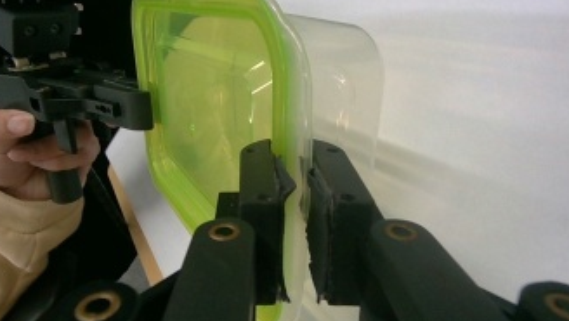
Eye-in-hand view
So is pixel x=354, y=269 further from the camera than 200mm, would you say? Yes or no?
No.
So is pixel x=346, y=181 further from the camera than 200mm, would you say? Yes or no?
No.
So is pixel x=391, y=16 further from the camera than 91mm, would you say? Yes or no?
Yes.
